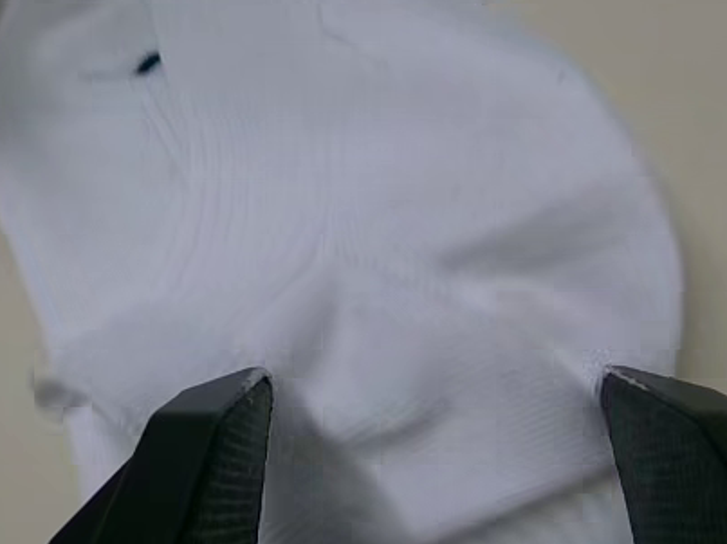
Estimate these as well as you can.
Prompt: which one is more distant the spot at [235, 236] or the spot at [522, 382]
Response: spot at [235, 236]

Prompt: Where along the depth axis is the spot at [423, 325], counting from the camera in centimeters? Number only.
Response: 10.7

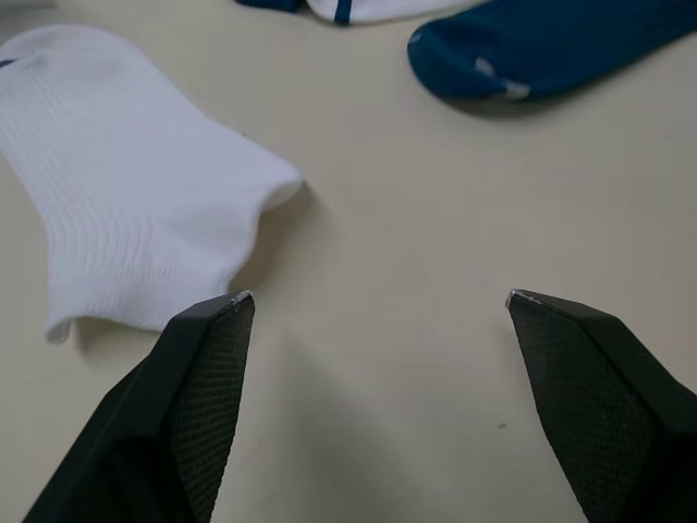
Prompt: which one is more distant the spot at [72, 257] or the spot at [649, 56]
Response: spot at [649, 56]

Prompt: Where along the depth axis is the spot at [199, 183], counting from the camera in centimeters? Number only.
Response: 16.6

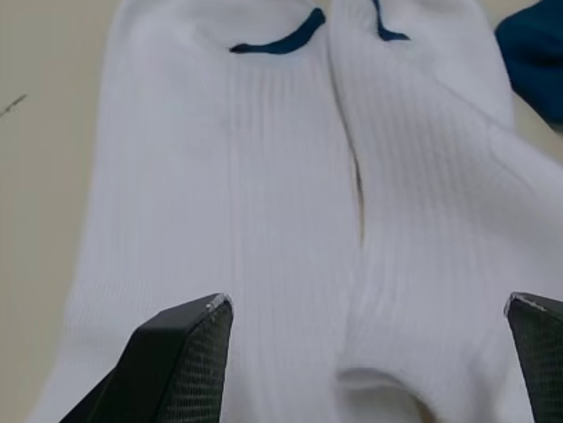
Prompt: Where along the depth axis is the spot at [87, 304], counting from the camera in centimeters? Number only.
Response: 14.0

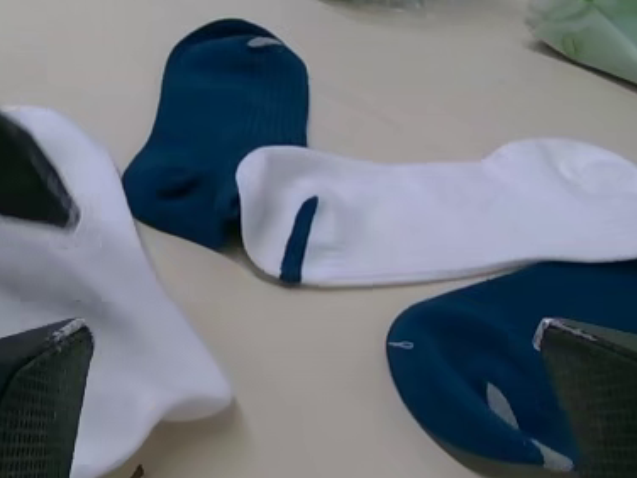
Prompt: Where along the depth axis is the spot at [127, 166], counting from the camera in centimeters? Number only.
Response: 29.6

